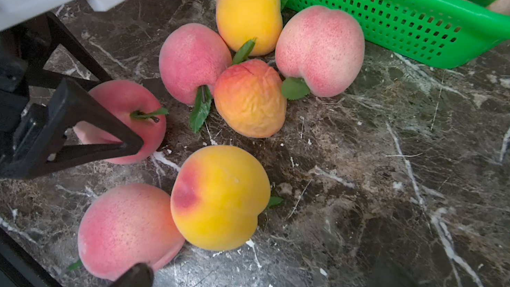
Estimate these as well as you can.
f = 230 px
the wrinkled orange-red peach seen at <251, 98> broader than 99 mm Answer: no
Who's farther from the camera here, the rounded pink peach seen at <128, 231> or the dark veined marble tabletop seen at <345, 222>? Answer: the dark veined marble tabletop
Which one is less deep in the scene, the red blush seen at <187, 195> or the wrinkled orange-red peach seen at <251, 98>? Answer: the red blush
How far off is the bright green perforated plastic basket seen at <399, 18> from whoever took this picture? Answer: 21.3 cm
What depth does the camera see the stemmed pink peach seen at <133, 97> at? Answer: 21.6 cm
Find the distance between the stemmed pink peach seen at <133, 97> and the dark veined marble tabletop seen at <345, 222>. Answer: 22.8 cm
